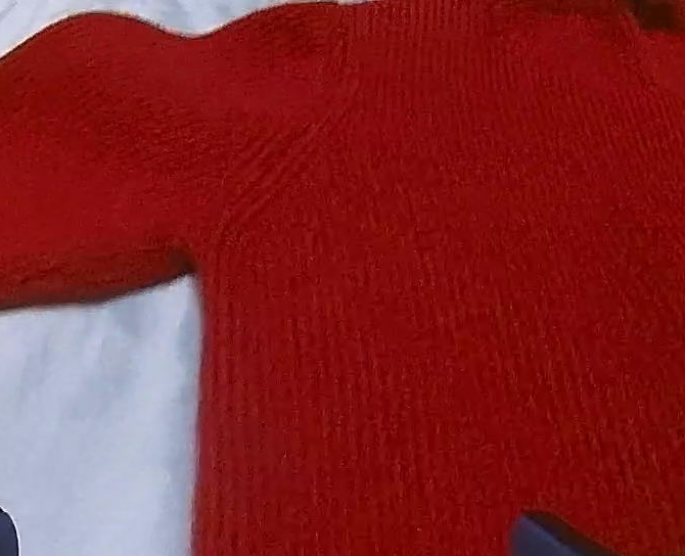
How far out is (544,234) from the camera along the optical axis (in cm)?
31.6

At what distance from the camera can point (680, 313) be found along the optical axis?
0.30 m

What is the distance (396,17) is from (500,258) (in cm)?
17.7

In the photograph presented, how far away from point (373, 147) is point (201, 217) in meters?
0.09

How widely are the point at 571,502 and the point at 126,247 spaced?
0.655 feet

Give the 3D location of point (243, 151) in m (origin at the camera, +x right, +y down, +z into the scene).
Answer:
(-0.044, -0.057, 0.341)

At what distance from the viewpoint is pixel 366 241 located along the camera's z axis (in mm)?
313

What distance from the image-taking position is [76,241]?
12.17 inches

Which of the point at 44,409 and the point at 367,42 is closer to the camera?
the point at 44,409

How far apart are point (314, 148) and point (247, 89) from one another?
0.05 m

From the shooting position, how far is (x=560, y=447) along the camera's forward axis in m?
0.26

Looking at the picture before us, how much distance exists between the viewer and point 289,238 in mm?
314

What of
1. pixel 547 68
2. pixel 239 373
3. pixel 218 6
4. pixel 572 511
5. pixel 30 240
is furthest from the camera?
pixel 218 6

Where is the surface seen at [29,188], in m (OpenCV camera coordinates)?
(-0.143, -0.043, 0.329)

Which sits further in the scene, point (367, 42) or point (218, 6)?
point (218, 6)

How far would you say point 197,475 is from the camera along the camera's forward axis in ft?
0.82

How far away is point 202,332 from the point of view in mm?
288

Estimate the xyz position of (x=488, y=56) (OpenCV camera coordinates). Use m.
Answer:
(0.079, -0.119, 0.394)

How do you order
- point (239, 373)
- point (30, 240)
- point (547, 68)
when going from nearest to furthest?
point (239, 373) → point (30, 240) → point (547, 68)

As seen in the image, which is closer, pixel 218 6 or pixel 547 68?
pixel 547 68

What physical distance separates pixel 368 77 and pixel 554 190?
0.11m

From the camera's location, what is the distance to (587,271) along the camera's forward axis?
30.6cm
